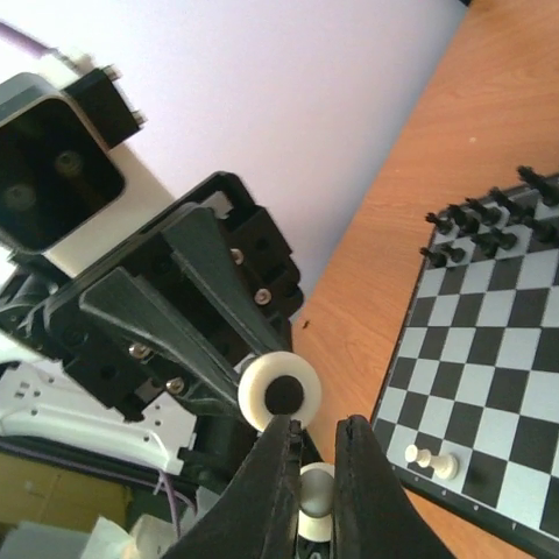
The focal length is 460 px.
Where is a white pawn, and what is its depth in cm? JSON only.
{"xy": [444, 465], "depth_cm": 32.9}
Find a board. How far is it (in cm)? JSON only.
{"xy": [539, 366], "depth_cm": 31.0}
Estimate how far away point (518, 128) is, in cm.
47.8
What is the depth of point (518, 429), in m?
0.30
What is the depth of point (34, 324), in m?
0.17
